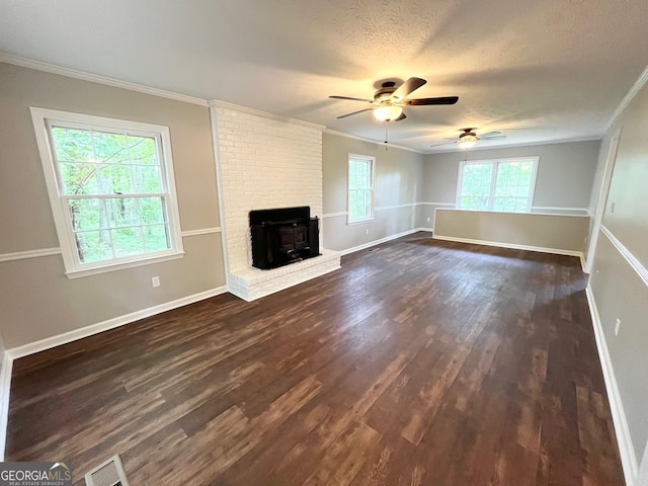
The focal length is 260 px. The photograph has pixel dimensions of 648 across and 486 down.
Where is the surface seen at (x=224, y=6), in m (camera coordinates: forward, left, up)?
(1.53, 0.59, 1.39)

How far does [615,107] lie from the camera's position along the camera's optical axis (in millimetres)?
3387

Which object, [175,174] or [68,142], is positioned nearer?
[68,142]

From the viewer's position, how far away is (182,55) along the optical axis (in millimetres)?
2098

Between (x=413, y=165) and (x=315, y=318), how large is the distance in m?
6.49

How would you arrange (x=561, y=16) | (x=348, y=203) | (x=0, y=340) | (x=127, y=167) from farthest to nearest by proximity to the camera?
(x=348, y=203) → (x=127, y=167) → (x=0, y=340) → (x=561, y=16)

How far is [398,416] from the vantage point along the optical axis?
1.73 m

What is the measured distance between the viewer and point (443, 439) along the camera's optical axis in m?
1.57

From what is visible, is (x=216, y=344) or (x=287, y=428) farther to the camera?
(x=216, y=344)

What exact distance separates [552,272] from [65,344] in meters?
6.75

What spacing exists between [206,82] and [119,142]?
110 centimetres

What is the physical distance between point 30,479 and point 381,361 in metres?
2.20

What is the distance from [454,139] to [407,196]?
2.28 meters

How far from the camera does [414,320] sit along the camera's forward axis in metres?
2.97

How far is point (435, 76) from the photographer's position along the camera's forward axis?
249 cm

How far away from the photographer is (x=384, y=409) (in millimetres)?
1793

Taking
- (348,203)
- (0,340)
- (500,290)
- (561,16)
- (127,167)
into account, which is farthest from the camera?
(348,203)

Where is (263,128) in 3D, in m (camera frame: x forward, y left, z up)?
(3.81, 0.88, 1.67)

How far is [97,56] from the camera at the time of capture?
211cm

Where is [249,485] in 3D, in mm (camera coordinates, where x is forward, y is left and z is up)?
(1340, 382, -1244)

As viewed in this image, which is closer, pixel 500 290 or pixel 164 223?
pixel 164 223

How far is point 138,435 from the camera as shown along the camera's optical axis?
5.33 ft

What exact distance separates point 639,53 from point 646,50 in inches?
2.1
